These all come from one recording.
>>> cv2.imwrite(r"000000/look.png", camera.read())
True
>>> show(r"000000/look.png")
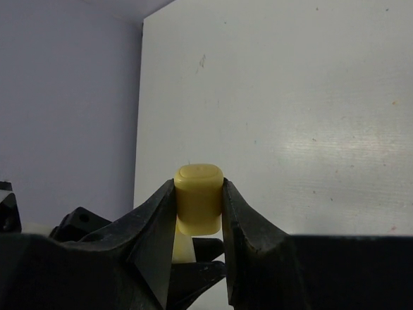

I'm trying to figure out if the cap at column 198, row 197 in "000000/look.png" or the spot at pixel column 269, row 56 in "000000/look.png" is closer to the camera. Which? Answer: the cap at column 198, row 197 in "000000/look.png"
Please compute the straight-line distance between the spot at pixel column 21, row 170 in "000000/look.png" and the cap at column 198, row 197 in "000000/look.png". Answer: 624 mm
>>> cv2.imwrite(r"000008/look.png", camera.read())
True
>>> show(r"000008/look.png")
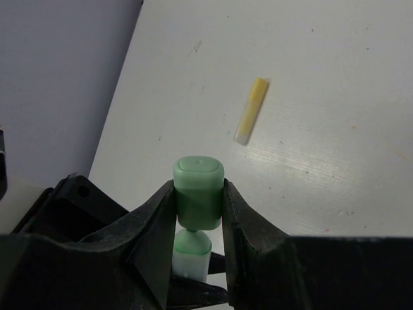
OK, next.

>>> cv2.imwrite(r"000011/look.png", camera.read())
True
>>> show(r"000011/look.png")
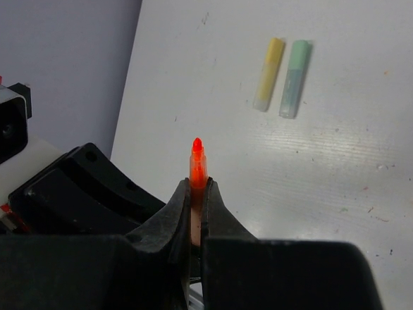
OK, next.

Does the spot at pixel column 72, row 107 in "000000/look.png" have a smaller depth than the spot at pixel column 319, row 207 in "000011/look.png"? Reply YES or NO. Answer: NO
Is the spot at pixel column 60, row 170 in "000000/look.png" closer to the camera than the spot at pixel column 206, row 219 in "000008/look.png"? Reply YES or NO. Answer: NO
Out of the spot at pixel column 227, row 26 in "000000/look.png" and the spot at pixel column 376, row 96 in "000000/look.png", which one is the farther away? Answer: the spot at pixel column 227, row 26 in "000000/look.png"
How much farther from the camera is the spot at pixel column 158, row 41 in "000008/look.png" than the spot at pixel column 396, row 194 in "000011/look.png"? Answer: 346 mm
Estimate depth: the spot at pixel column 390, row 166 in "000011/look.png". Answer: 336 mm
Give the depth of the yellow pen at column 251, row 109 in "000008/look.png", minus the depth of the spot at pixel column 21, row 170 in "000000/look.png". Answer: -134 mm
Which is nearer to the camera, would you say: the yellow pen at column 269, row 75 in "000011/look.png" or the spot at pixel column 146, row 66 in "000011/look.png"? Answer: the yellow pen at column 269, row 75 in "000011/look.png"
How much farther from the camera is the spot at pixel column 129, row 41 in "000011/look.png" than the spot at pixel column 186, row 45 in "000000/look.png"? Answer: 163 mm
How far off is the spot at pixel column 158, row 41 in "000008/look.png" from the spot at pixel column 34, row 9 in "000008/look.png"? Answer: 276 mm
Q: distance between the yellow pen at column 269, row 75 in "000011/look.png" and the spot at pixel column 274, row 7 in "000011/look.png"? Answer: 126 mm
